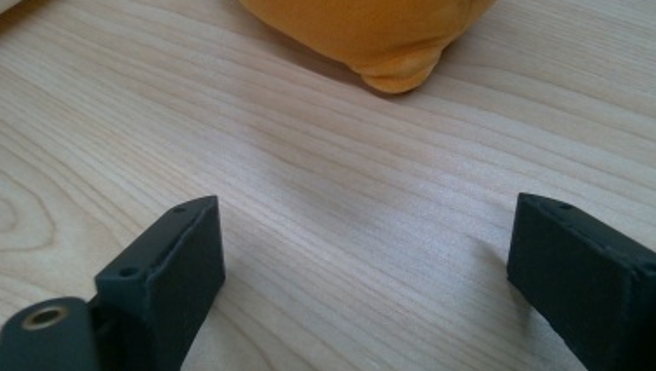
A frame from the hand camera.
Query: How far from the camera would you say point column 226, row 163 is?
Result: ~122 millimetres
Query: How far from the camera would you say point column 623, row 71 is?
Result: ~140 millimetres
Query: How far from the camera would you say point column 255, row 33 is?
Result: ~153 millimetres
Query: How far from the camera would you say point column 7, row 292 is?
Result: ~103 millimetres
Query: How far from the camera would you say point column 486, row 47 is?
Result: ~147 millimetres
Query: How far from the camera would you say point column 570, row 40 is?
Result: ~149 millimetres
